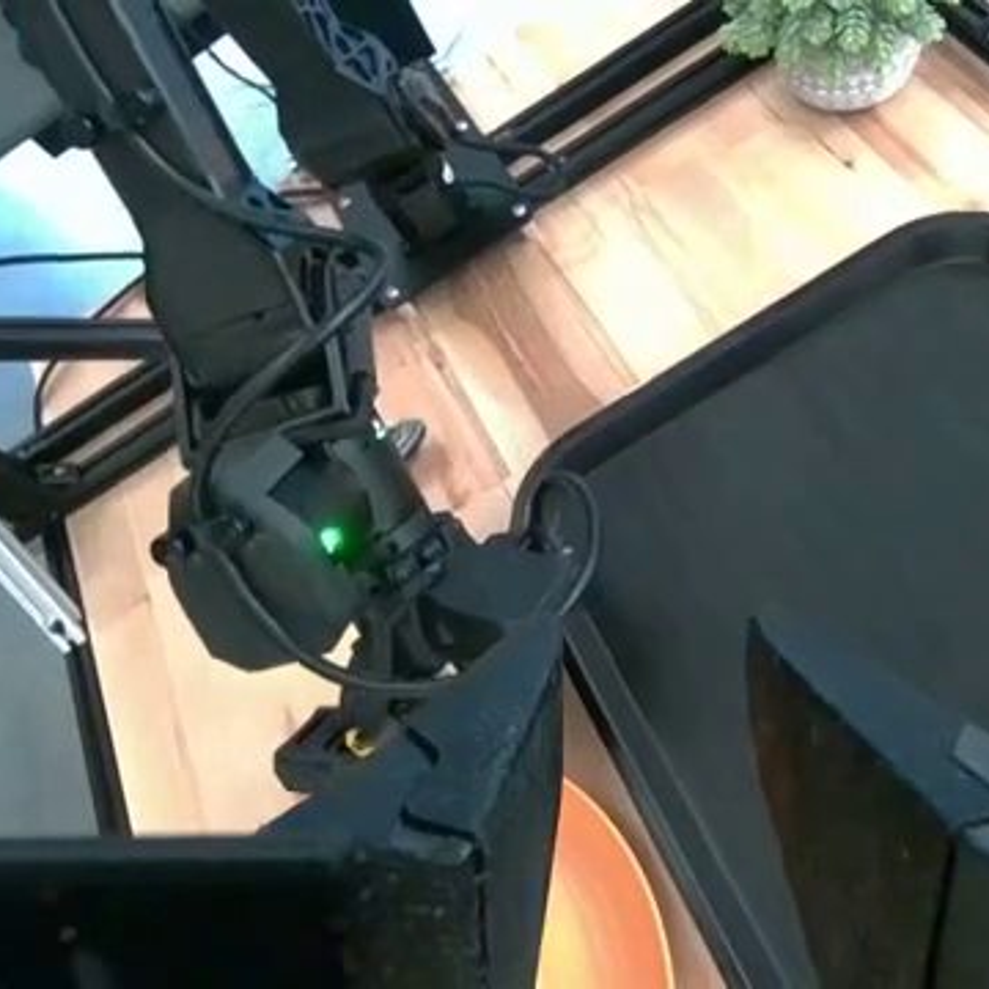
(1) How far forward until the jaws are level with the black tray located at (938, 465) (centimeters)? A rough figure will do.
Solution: About 37 centimeters
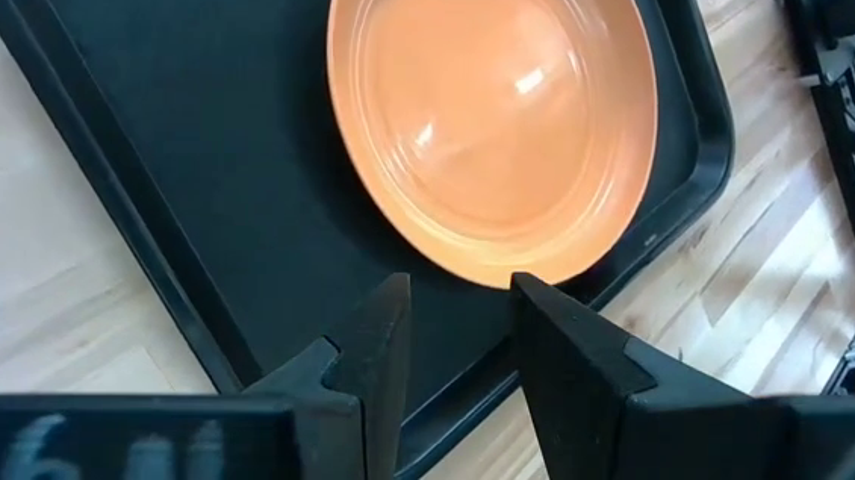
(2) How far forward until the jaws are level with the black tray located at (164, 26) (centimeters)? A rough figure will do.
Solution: About 15 centimeters
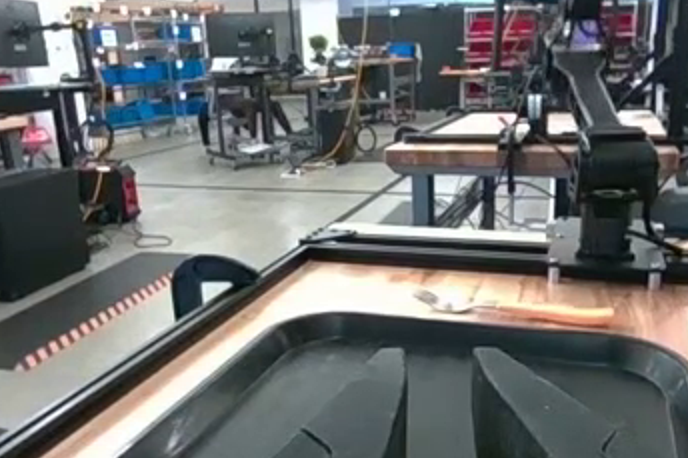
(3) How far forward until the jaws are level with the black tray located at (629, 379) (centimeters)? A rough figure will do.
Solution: About 36 centimeters
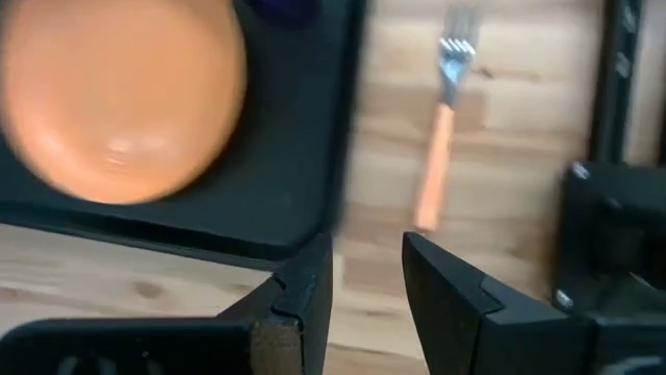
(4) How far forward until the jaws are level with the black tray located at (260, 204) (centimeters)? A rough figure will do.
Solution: About 21 centimeters
